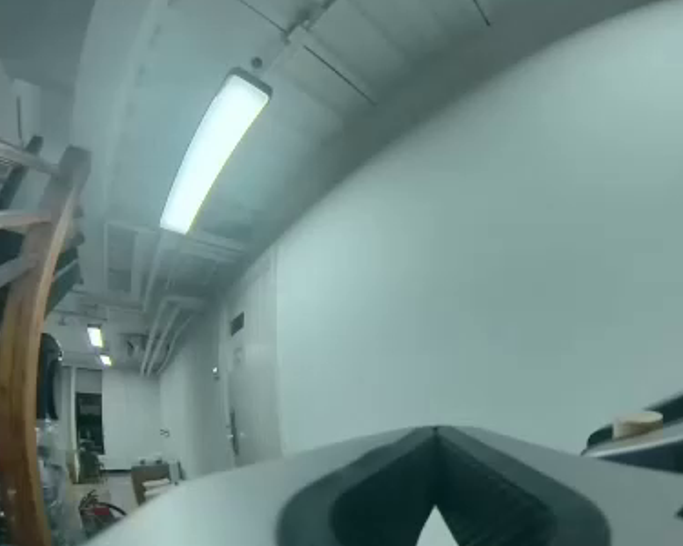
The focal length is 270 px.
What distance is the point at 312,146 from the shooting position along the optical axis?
1.43m

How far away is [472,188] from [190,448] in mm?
3631

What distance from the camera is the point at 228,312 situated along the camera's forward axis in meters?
2.04

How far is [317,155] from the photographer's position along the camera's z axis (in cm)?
147.9

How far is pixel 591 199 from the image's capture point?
1.432 ft

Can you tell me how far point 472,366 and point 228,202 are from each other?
5.555 feet

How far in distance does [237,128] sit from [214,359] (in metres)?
1.78

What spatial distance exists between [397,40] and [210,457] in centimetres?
306.2

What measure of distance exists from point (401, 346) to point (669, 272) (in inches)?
27.28

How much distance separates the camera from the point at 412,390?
0.70 meters

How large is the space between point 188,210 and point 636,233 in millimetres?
1721

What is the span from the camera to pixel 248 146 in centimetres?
140.4

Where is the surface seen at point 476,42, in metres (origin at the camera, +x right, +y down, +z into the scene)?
(0.444, -0.916, 0.815)

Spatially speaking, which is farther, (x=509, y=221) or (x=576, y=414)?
(x=509, y=221)

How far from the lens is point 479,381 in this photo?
556 millimetres

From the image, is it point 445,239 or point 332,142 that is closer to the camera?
point 445,239

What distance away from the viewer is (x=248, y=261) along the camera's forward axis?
74.29 inches

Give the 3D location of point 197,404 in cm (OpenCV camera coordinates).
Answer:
(-144.8, 121.4, 251.6)

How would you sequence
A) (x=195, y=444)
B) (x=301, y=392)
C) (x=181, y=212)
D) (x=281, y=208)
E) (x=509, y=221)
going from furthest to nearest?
(x=195, y=444) → (x=281, y=208) → (x=181, y=212) → (x=301, y=392) → (x=509, y=221)

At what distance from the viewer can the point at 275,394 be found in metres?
1.30

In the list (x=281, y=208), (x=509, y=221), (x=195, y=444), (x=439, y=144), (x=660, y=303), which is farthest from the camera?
(x=195, y=444)

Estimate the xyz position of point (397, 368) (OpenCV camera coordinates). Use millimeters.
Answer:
(155, 279, 759)

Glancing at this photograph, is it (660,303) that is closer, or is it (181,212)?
(660,303)
